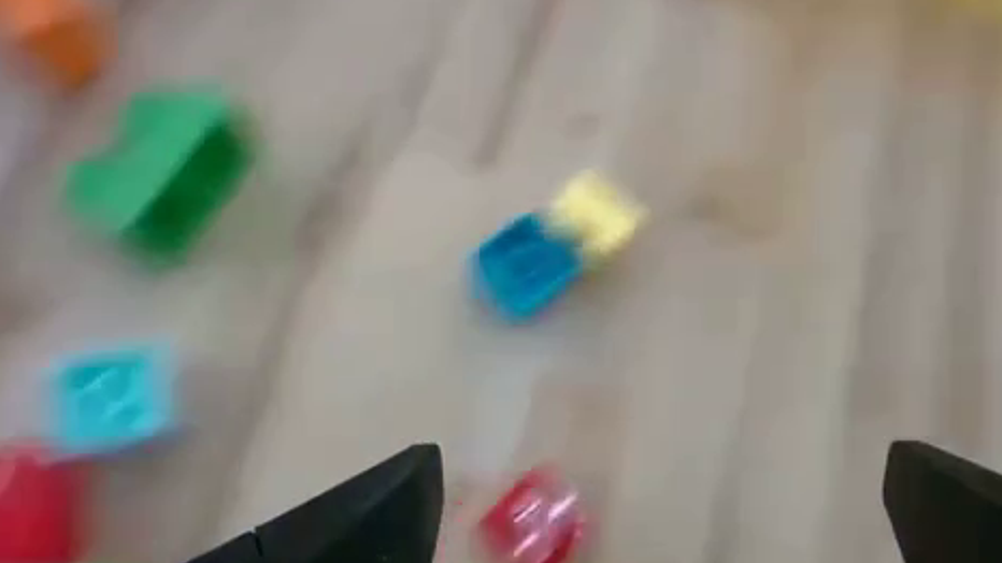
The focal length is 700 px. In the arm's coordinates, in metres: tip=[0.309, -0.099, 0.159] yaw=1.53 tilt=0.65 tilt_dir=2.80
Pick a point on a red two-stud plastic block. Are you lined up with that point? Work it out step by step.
Red two-stud plastic block: pixel (530, 525)
Where the gripper would land if it went straight down: (542, 510)
Error right in the image ≈ -0.004 m
Error up in the image ≈ -0.005 m
Image right, in the arm's axes = (cos(yaw), sin(yaw)) = (cos(1.53), sin(1.53)) = (0.041, 0.999)
Image up, in the arm's axes = (-sin(yaw), cos(yaw)) = (-0.999, 0.041)
Move = error right · image right + error up · image up = -0.004 · (0.041, 0.999) + (-0.005) · (-0.999, 0.041) = (0.005, -0.004) m
Target = tip + move = (0.309, -0.099) + (0.005, -0.004) = (0.314, -0.103) m
Distance to move = √(0.005² + (-0.004)²) = 0.006 m
Lined up (within 0.02 m)? 0.006 < 0.02, so yes
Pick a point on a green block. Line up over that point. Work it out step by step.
Green block: pixel (149, 190)
Where the gripper would land if it went straight down: (542, 510)
Error right in the image ≈ -0.144 m
Error up in the image ≈ 0.108 m
Image right, in the arm's axes = (cos(yaw), sin(yaw)) = (cos(1.53), sin(1.53)) = (0.041, 0.999)
Image up, in the arm's axes = (-sin(yaw), cos(yaw)) = (-0.999, 0.041)
Move = error right · image right + error up · image up = -0.144 · (0.041, 0.999) + 0.108 · (-0.999, 0.041) = (-0.114, -0.139) m
Target = tip + move = (0.309, -0.099) + (-0.114, -0.139) = (0.195, -0.238) m
Distance to move = √((-0.114)² + (-0.139)²) = 0.180 m
Already lined up (within 0.02 m)? 0.180 ≥ 0.02, so no
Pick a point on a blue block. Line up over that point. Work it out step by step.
Blue block: pixel (525, 256)
Where the gripper would land if it went straight down: (542, 510)
Error right in the image ≈ -0.009 m
Error up in the image ≈ 0.100 m
Image right, in the arm's axes = (cos(yaw), sin(yaw)) = (cos(1.53), sin(1.53)) = (0.041, 0.999)
Image up, in the arm's axes = (-sin(yaw), cos(yaw)) = (-0.999, 0.041)
Move = error right · image right + error up · image up = -0.009 · (0.041, 0.999) + 0.100 · (-0.999, 0.041) = (-0.100, -0.005) m
Target = tip + move = (0.309, -0.099) + (-0.100, -0.005) = (0.209, -0.104) m
Distance to move = √((-0.100)² + (-0.005)²) = 0.100 m
Already lined up (within 0.02 m)? 0.100 ≥ 0.02, so no
